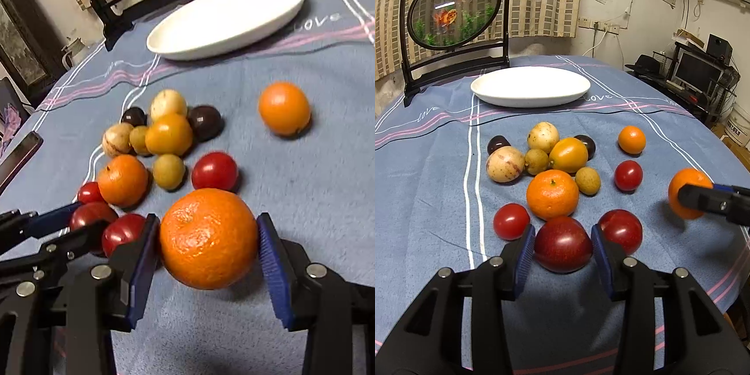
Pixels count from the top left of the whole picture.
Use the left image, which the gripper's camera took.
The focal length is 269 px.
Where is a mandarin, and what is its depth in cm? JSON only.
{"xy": [208, 239], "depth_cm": 9.9}
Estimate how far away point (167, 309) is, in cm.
13.9
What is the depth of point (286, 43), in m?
0.279
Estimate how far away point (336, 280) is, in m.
0.069
